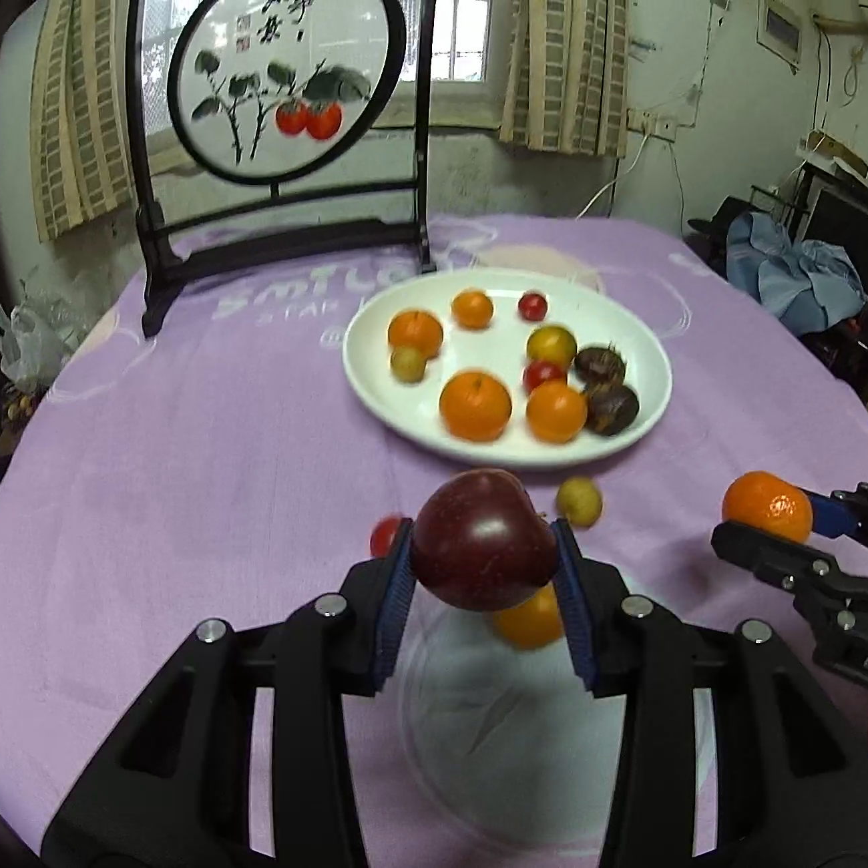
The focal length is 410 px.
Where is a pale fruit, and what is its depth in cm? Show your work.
Pixel: (577, 501)
Edge pixels: (579, 477), (579, 529)
Size in the image = 529 − 477 = 52 px
Actual size ≈ 3.0 cm
Depth = focal length × actual size / size in the image = 410 × 3.0 / 52 = 23.7 cm
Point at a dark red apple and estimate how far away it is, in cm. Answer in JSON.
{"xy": [484, 539], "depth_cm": 9.3}
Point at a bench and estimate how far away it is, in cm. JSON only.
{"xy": [182, 481], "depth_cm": 22.3}
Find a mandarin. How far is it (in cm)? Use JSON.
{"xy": [768, 506], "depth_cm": 13.2}
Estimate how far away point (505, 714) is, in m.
0.155
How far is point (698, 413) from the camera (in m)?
0.308
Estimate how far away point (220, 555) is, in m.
0.193
